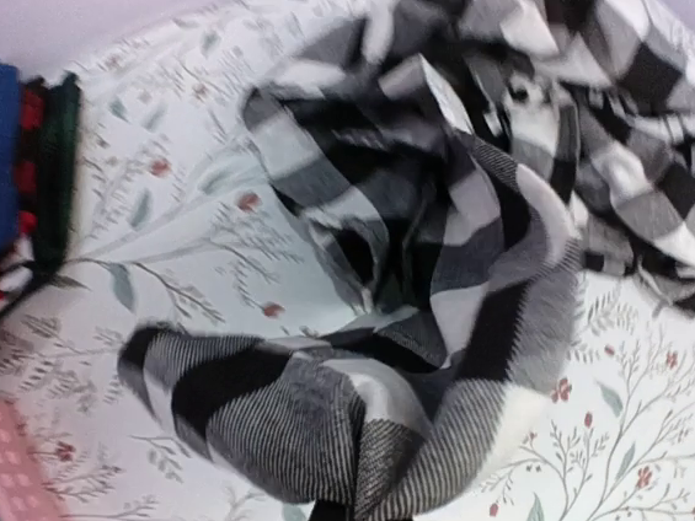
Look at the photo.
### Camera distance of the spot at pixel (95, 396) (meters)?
0.215 m

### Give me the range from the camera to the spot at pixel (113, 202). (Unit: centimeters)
26.3 cm

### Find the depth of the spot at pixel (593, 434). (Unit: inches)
8.6 in

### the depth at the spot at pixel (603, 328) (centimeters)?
24.4 cm

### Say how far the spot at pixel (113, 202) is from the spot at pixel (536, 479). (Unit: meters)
0.330 m

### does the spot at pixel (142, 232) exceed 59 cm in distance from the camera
no

